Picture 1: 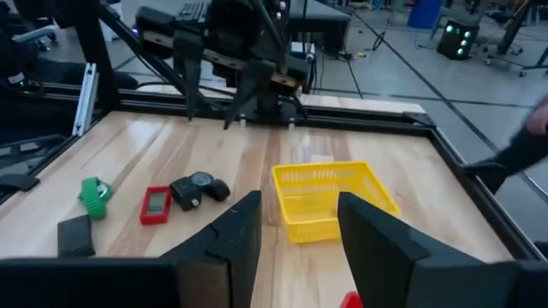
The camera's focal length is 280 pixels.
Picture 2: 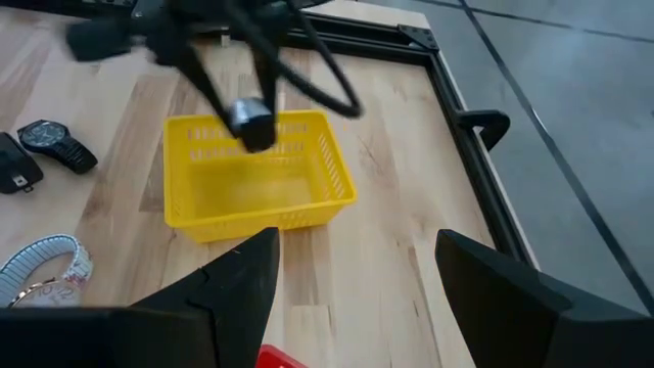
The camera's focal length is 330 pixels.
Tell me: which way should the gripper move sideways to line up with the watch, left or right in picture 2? left
